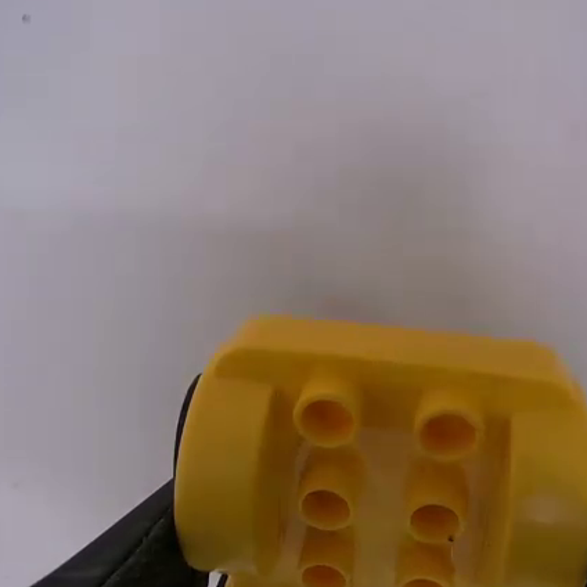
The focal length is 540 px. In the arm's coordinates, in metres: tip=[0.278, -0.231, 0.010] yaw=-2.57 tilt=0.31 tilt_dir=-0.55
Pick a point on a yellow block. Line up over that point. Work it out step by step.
Yellow block: at (385, 452)
Spot straight below the gripper: (373, 499)
Gap right in the image ~ 0.004 m
Gap up in the image ~ 0.018 m
Image right, in the arm's axes = (cos(yaw), sin(yaw)) = (cos(-2.57), sin(-2.57)) = (-0.841, -0.541)
Image up, in the arm's axes = (-sin(yaw), cos(yaw)) = (0.541, -0.841)
Move = gap right * image right + gap up * image up = 0.004 * (-0.841, -0.541) + 0.018 * (0.541, -0.841) = (0.006, -0.017) m
New position = tip + move = (0.278, -0.231) + (0.006, -0.017) = (0.284, -0.248) m
Length of the move = sqrt(0.006**2 + (-0.017)**2) = 0.018 m
Lined up before the move (within 0.02 m)? 0.018 < 0.02, so yes
